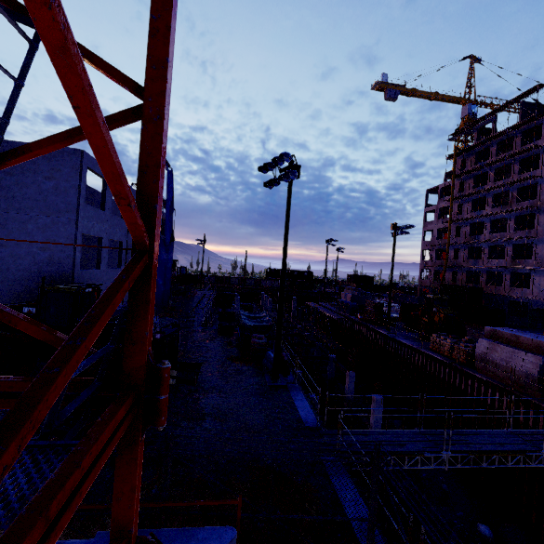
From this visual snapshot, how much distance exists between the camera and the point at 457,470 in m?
19.6

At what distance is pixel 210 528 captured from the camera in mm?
4168

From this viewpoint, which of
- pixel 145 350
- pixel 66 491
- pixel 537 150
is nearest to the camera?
pixel 66 491

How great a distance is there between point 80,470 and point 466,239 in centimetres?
6064

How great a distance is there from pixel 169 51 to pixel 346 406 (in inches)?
1168

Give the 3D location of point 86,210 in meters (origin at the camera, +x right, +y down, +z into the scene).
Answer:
(-11.23, -3.72, 17.86)

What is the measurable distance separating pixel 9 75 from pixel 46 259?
18.2 m

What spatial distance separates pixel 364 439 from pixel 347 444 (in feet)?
2.73

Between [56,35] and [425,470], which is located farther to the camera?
[425,470]

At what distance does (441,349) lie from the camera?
23.6m

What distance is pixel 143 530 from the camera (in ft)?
13.3

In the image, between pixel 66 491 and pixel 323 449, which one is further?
pixel 323 449

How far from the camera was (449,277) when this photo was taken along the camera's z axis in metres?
54.4

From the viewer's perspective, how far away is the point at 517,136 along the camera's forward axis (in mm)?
42986

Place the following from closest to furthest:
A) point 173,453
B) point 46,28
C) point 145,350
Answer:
point 46,28, point 145,350, point 173,453

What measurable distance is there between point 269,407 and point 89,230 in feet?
49.7

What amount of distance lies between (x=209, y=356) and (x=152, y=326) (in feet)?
56.7

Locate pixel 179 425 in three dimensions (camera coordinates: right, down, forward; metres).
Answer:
(-3.32, 5.51, 10.77)

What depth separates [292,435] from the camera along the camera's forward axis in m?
10.8

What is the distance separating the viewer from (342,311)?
141 ft

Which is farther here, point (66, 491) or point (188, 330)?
point (188, 330)

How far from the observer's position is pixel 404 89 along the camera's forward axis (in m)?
65.2

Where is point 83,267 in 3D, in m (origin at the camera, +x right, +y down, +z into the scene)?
(-16.79, -0.42, 26.27)
